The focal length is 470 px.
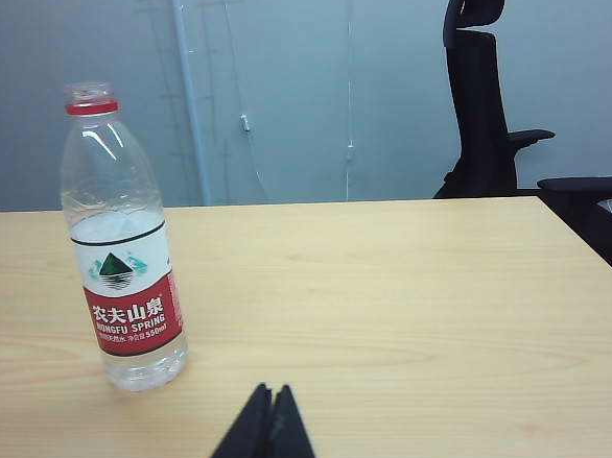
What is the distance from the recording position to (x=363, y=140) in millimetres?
1856

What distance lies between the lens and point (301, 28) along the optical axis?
69.36 inches

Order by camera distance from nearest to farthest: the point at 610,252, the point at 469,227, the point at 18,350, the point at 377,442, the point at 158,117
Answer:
the point at 377,442
the point at 18,350
the point at 469,227
the point at 610,252
the point at 158,117

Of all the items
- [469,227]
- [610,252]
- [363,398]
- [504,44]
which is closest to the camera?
[363,398]

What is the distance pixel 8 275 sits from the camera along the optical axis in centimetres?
57.8

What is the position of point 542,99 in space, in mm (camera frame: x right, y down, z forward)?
(873, -478, 1728)

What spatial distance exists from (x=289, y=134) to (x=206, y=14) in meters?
0.54

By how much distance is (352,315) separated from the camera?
0.45 metres

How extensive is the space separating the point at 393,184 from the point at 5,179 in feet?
5.30

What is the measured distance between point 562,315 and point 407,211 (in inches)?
11.50

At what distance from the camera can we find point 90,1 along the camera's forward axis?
178.6 centimetres

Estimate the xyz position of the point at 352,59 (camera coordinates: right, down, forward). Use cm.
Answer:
(17.5, -63.6, 177.3)

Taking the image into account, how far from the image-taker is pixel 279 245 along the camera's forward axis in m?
0.60

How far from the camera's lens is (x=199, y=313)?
18.49 inches

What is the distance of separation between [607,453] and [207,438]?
0.25 metres

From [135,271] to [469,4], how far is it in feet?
3.89

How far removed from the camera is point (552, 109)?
5.697 feet

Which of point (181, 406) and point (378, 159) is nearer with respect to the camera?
point (181, 406)

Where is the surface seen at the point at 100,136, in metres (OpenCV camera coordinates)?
(-0.133, -0.060, 0.313)

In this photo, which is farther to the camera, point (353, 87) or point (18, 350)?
point (353, 87)

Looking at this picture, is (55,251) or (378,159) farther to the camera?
(378,159)

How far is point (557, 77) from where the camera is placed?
1694mm

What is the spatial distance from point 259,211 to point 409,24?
1.30m
